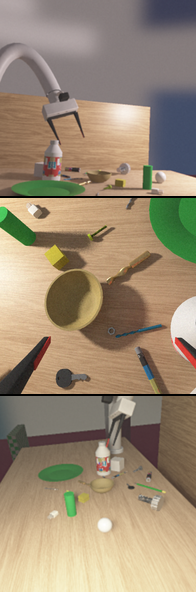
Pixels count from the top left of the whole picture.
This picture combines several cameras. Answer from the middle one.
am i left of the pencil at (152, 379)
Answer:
yep
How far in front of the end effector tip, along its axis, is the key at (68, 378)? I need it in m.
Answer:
roughly 0.120 m
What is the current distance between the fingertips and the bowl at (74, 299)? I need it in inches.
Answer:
roughly 7.0 in
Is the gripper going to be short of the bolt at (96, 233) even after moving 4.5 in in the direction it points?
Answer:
yep
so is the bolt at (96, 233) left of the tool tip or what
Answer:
yep
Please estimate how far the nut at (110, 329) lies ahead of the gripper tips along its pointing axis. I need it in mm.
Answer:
roughly 133 mm
